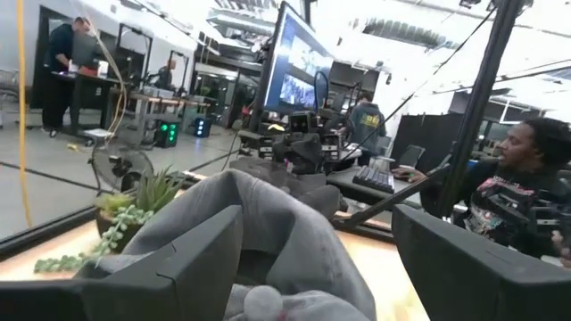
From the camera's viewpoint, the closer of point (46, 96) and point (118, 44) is point (46, 96).
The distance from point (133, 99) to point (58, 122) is 3.5 feet.
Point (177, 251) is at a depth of 0.2 feet.
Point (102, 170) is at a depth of 8.2 feet.
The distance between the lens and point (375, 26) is 15.1 feet.
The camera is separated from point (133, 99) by 15.5 feet.
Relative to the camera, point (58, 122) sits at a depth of 13.6 feet.
